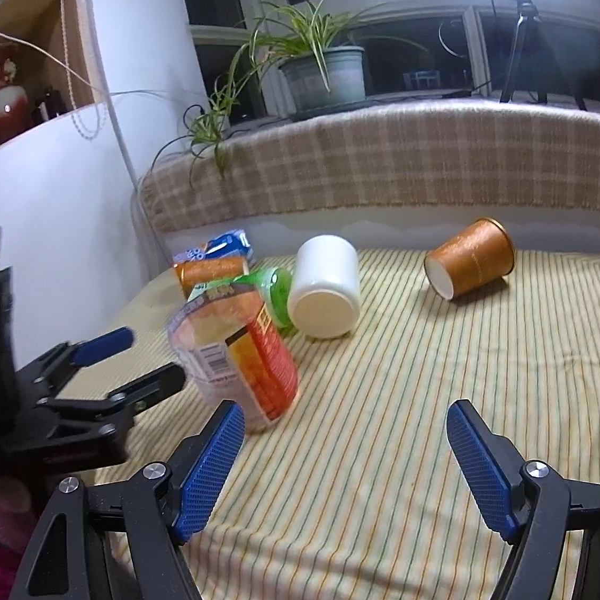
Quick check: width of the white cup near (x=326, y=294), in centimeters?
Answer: About 6.4 centimeters.
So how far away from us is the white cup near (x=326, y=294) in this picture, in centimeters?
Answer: Somewhere near 28.7 centimeters.
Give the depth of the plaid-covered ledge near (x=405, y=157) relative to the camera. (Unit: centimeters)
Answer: I'd say 37.4 centimeters.
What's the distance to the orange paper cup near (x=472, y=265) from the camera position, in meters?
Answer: Roughly 0.306 meters from the viewpoint.
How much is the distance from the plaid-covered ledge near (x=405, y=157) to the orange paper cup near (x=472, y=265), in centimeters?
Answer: approx 17.4 centimeters
